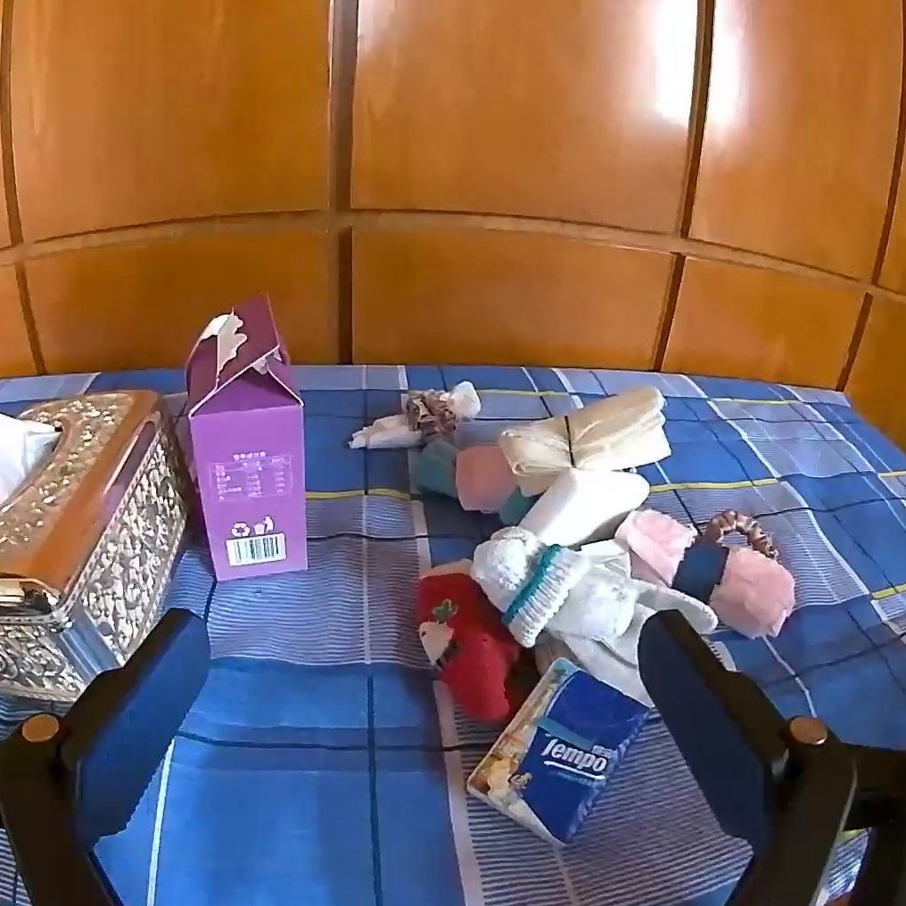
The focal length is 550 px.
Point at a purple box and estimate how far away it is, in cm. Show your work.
Location: (242, 395)
Opposite edges: (191, 443), (304, 431)
Size in pixels = √((304 − 191)² + (443 − 431)²) = 114 px
Real size ≈ 5.8 cm
Depth = focal length × real size ÷ size in pixels = 550 × 5.8 ÷ 114 = 28.0 cm
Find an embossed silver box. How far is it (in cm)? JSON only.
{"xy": [39, 592], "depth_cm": 17.0}
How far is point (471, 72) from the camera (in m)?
0.443
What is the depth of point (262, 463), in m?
0.277
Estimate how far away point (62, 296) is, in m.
0.510
